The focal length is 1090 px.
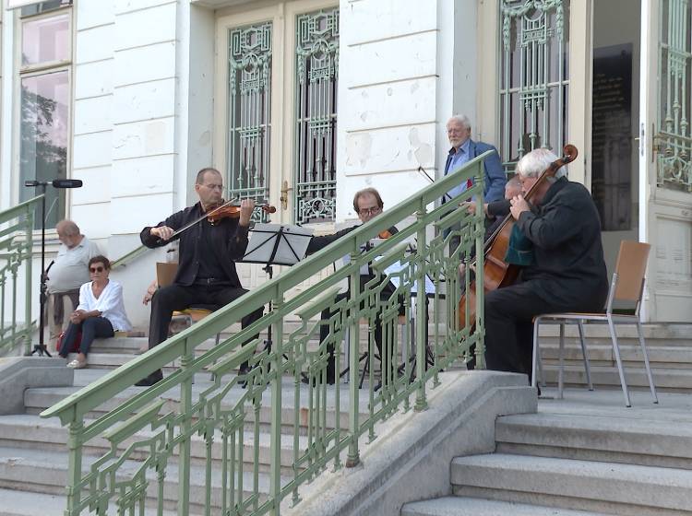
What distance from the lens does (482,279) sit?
4.95 meters

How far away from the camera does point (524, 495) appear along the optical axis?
4.29 m

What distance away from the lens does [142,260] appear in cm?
984

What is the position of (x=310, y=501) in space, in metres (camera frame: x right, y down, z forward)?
(-0.13, 0.93, 4.13)

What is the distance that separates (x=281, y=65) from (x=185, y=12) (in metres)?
1.10

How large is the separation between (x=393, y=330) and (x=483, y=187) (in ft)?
2.90

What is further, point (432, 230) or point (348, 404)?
point (432, 230)

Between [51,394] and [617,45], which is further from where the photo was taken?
[617,45]

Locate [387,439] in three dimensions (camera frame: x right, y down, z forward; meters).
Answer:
(0.17, 0.74, 4.41)

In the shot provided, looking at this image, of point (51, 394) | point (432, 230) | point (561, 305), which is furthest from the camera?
point (432, 230)

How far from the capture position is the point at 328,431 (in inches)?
194

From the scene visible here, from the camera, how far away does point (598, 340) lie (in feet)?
22.0

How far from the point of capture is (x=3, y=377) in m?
6.52

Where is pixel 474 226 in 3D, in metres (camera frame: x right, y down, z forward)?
(0.60, -0.15, 5.04)

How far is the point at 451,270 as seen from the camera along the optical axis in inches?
194

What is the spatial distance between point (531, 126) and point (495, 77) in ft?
1.66

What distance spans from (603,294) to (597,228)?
0.34 meters

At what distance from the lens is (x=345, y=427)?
5000 mm

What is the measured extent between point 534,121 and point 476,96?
522 mm

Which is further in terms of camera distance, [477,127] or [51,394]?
[477,127]

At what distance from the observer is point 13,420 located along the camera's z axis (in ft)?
20.4

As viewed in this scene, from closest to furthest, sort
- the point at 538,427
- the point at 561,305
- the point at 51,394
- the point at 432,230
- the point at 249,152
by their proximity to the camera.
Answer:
the point at 538,427 → the point at 561,305 → the point at 51,394 → the point at 432,230 → the point at 249,152

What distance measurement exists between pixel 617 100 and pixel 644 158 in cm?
308
